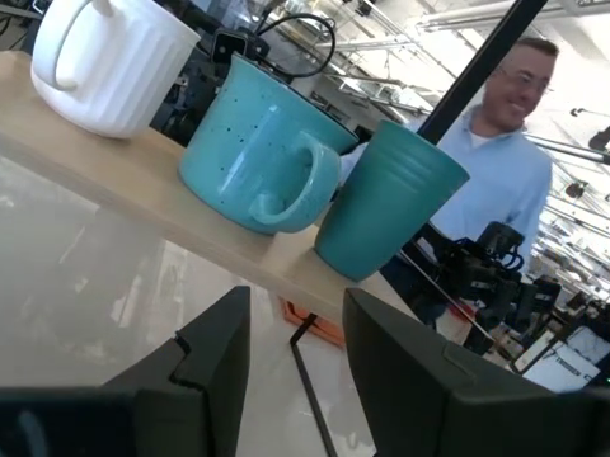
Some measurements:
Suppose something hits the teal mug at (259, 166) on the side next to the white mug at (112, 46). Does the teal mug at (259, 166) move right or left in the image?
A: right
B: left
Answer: A
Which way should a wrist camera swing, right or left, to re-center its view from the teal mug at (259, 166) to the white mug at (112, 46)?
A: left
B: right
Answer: A
